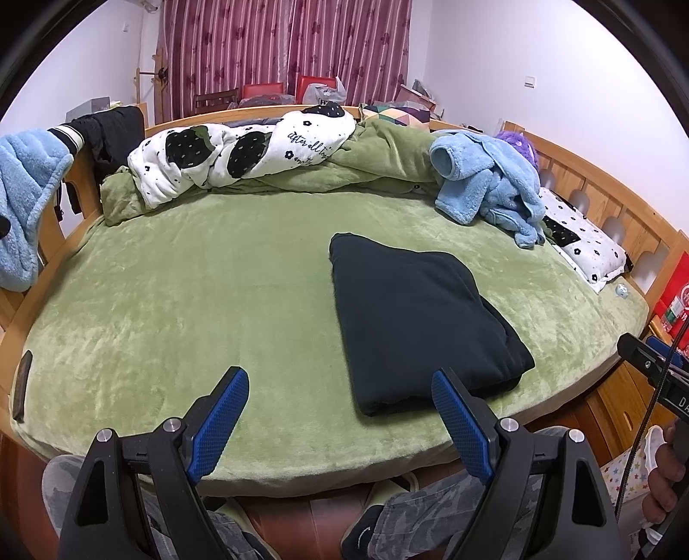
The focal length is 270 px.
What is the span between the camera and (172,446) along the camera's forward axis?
0.062m

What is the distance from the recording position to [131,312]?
373 millimetres

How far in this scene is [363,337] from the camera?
33.2cm

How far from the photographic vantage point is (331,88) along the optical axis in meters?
1.552

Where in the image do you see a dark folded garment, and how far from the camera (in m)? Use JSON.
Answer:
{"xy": [413, 314], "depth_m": 0.344}

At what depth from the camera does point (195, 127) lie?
0.627m

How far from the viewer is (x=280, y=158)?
677mm

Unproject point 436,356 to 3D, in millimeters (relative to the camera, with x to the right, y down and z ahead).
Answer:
(114, 67, 295)

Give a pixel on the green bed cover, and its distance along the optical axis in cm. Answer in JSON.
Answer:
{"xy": [193, 301], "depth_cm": 40.8}

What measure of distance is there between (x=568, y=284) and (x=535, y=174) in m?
0.438

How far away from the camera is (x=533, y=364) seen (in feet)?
0.971

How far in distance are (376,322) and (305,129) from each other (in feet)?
2.133

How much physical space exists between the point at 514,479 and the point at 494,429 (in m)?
0.023

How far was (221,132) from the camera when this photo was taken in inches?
25.92

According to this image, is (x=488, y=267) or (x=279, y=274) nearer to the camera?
(x=279, y=274)

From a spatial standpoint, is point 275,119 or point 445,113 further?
point 445,113

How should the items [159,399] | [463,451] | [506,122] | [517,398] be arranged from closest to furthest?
[463,451] → [159,399] → [517,398] → [506,122]

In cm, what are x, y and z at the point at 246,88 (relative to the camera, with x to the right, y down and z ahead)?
(-79.1, -178.6, 159.9)

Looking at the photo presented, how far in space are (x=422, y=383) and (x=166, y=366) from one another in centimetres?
34.2
